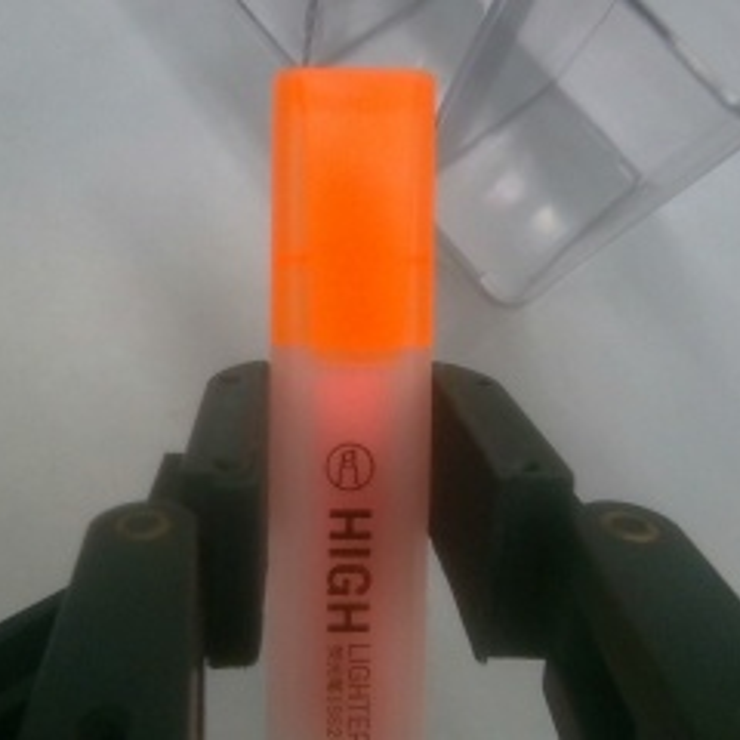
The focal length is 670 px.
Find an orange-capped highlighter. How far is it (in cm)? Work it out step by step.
Position in the image: (356, 115)
Edges: (272, 403), (429, 405)
Size in the image = √((429 − 272)² + (405 − 403)²) = 157 px
Physical size ≈ 1.9 cm
Distance = focal length × physical size ÷ size in the image = 670 × 1.9 ÷ 157 = 8.1 cm
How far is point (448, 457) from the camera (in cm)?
8.1
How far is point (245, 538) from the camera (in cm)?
6.9
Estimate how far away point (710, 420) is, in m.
0.17
